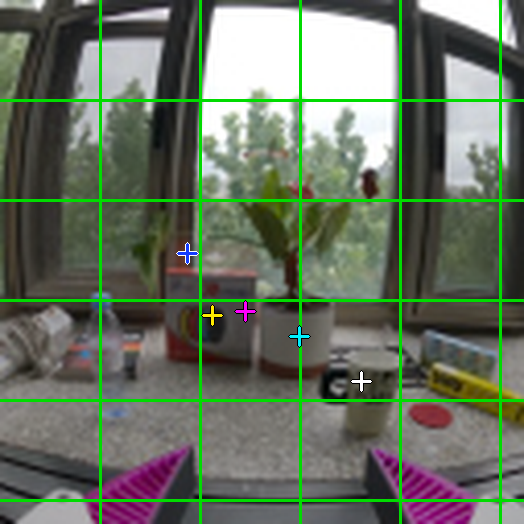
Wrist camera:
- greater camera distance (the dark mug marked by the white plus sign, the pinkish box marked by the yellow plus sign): The pinkish box.
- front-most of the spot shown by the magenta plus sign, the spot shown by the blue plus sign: The spot shown by the magenta plus sign.
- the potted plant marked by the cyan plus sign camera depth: 73 cm.
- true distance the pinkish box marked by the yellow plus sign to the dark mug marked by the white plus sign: 39 cm.
